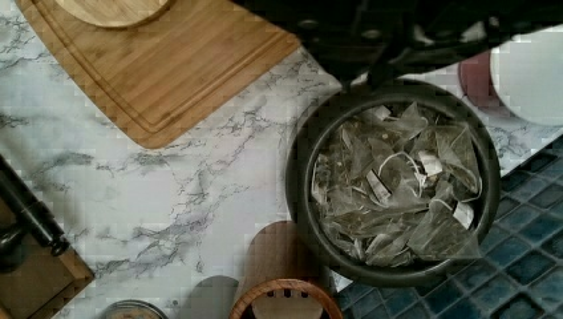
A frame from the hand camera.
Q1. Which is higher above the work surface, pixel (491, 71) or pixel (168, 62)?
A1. pixel (491, 71)

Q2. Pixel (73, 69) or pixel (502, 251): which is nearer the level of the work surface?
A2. pixel (73, 69)

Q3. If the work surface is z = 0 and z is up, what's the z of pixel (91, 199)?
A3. 0.0 centimetres

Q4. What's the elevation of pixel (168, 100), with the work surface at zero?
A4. 1.9 centimetres

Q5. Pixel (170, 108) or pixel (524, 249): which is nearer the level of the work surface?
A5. pixel (170, 108)

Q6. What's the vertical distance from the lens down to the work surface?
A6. 43.7 centimetres

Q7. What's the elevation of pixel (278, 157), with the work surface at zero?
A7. 0.0 centimetres

